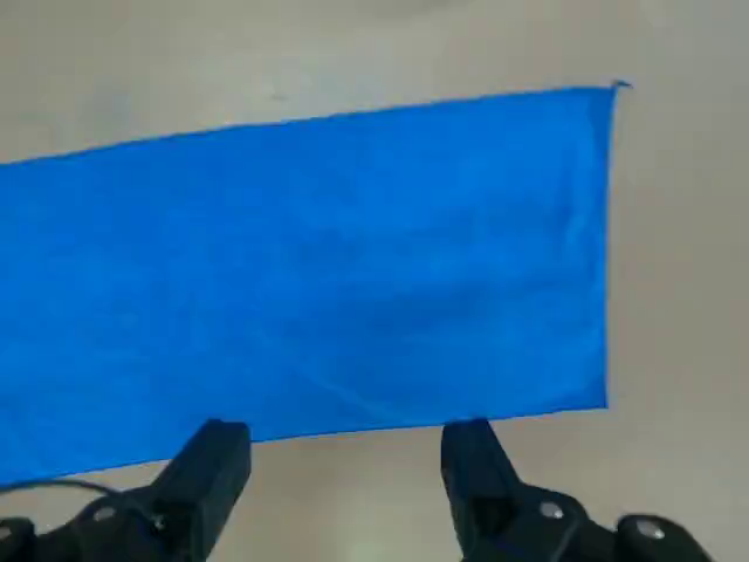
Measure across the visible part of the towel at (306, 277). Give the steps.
True size ≈ 33.7 cm
Endpoints: (287, 123), (326, 433)
Size in the image = sqrt((326 - 287)^2 + (433 - 123)^2) = 312 px
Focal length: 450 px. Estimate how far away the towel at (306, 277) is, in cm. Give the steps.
Distance = focal length * true size / size in the image = 450 * 33.7 / 312 = 48.6 cm
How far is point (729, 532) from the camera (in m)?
0.577
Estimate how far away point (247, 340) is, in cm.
48.4
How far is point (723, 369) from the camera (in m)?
0.514
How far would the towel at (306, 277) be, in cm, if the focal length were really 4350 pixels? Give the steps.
Distance = focal length * true size / size in the image = 4350 * 33.7 / 312 = 469.9 cm
